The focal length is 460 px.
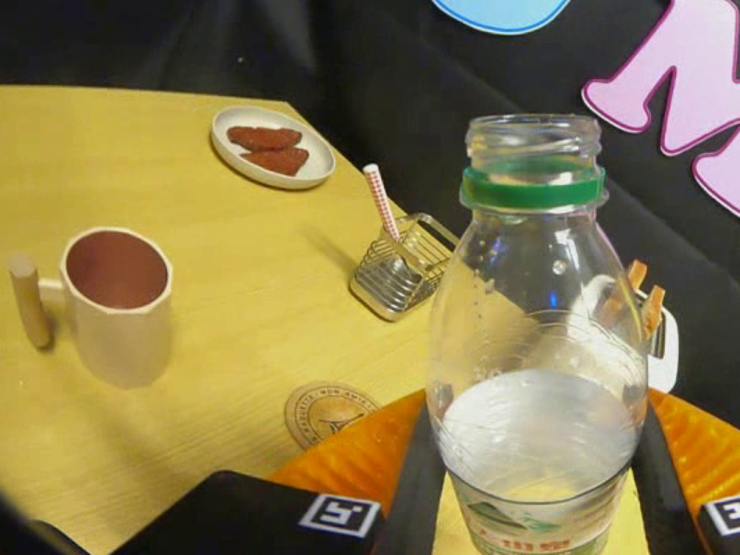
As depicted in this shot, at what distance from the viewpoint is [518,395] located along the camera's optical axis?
97 mm

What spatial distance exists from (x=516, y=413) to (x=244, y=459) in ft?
0.99

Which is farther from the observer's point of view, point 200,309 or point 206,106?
point 206,106

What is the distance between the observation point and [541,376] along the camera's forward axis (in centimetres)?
9.4

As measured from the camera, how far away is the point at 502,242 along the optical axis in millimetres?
93

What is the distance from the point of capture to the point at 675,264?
0.56m

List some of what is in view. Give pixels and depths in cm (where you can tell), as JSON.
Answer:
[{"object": "clear plastic bottle", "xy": [534, 342]}, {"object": "round brown coaster", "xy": [326, 411], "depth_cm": 40.1}, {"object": "small wire basket", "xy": [399, 264]}, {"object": "beige cup", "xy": [114, 303]}, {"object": "white plate", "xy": [271, 146], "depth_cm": 71.7}]

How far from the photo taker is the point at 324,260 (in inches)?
23.19

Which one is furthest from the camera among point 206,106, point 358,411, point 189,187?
point 206,106

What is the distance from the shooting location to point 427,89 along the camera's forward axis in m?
0.70

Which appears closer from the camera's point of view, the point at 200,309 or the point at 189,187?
the point at 200,309

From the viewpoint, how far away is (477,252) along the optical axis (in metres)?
0.10

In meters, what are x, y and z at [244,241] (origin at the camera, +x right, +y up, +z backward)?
(-0.158, 0.044, -0.552)

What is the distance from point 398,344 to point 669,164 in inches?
18.23

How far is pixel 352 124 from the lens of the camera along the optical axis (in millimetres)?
818

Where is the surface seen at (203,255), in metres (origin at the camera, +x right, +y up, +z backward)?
(-0.193, 0.021, -0.500)

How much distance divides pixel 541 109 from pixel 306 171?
39.1 centimetres

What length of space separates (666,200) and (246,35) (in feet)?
3.25
